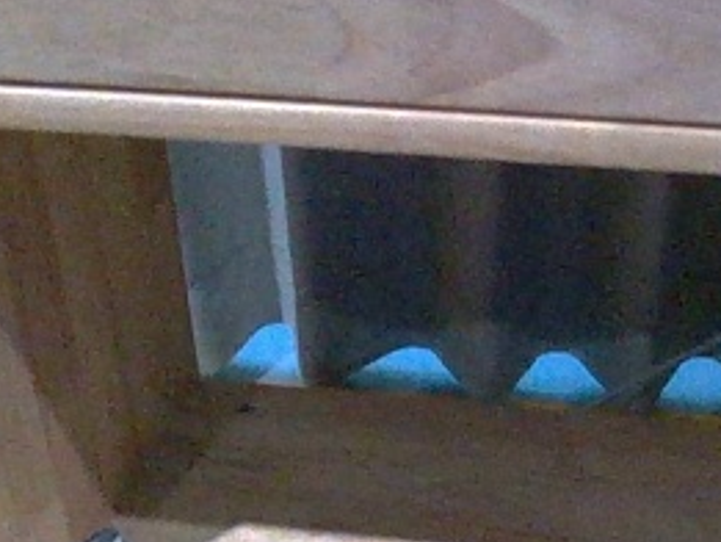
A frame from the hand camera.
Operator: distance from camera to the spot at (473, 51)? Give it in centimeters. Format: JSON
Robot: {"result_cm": 41.6}
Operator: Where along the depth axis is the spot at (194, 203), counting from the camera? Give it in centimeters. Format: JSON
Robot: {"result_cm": 91.5}
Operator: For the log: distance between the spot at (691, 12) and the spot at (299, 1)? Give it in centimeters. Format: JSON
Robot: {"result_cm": 14.3}
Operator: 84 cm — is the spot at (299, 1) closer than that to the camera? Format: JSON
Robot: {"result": true}
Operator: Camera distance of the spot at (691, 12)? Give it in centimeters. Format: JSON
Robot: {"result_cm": 38.7}
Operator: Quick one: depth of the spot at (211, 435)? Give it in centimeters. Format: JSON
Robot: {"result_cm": 84.4}
